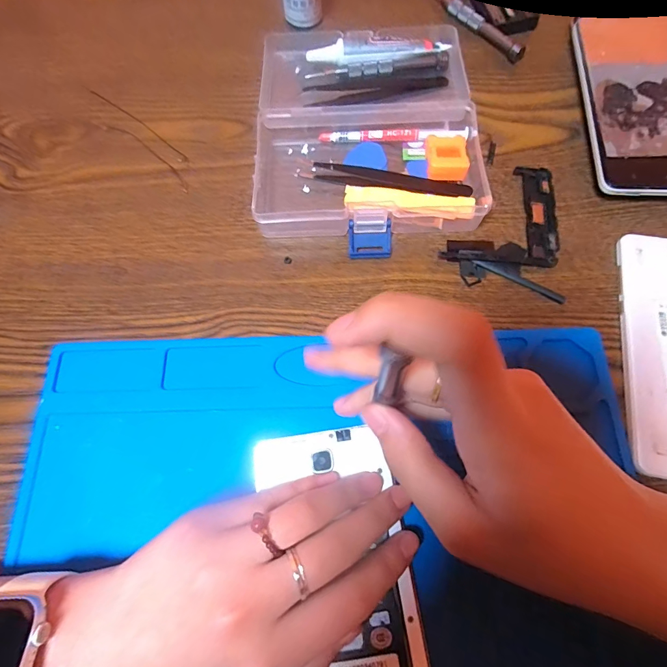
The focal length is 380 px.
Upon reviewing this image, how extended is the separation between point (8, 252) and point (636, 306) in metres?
0.399

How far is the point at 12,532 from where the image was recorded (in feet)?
0.657

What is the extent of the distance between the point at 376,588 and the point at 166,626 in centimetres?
8.2

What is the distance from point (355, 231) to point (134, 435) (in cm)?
17.7

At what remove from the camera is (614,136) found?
250 millimetres

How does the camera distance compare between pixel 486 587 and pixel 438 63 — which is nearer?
pixel 486 587

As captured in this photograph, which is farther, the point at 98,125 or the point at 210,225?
the point at 98,125

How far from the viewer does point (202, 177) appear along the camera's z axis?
273 mm

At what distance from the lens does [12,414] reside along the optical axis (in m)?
0.222

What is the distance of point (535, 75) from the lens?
0.294m

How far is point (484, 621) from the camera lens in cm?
18.2

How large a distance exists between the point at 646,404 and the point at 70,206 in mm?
380

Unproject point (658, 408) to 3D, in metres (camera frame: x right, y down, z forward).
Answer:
(0.172, 0.040, 0.204)

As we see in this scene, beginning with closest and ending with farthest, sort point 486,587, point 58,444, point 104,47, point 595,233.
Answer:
point 486,587 < point 58,444 < point 595,233 < point 104,47

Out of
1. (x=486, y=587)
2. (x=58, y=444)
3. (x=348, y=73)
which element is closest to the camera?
(x=486, y=587)

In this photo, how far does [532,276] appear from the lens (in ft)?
0.785

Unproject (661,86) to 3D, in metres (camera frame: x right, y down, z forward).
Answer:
(0.222, -0.167, 0.260)

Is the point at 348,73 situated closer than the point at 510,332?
No

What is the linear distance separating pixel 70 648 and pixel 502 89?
40.6 centimetres

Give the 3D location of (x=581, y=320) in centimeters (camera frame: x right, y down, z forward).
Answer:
(14.7, -0.8, 22.8)

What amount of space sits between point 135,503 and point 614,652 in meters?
0.242

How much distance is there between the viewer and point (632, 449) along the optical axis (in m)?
0.201

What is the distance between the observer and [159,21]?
1.076 ft
